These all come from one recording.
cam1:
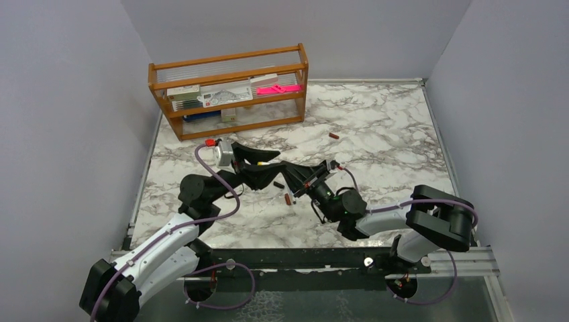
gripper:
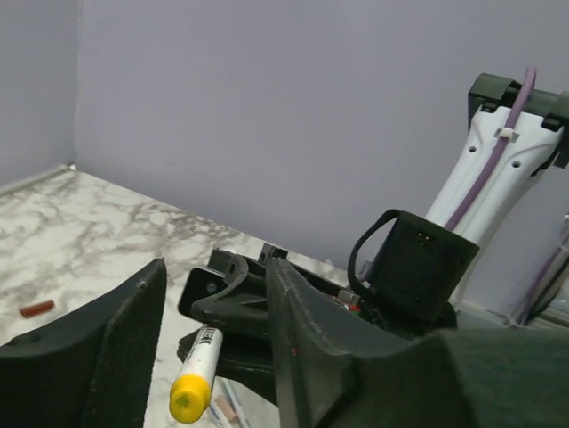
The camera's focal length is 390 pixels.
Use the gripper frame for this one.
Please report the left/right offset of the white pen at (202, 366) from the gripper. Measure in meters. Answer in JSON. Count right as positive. {"right_m": -0.004}
